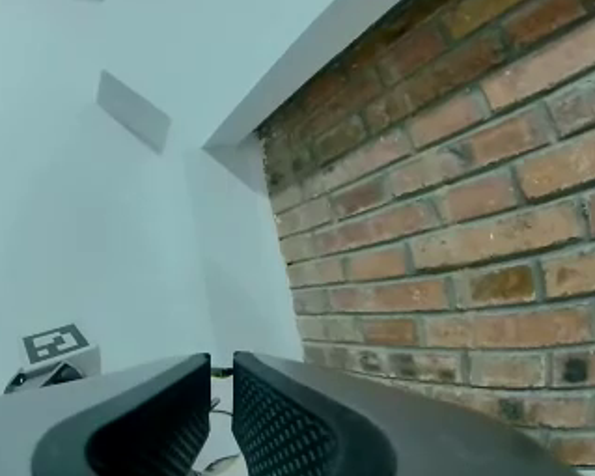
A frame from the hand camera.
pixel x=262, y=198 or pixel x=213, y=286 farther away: pixel x=262, y=198
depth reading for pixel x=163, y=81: 58.2cm
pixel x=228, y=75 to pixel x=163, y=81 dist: 23.6cm
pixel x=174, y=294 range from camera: 56.1cm
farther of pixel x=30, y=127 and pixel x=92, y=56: pixel x=92, y=56
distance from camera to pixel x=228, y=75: 48.1cm
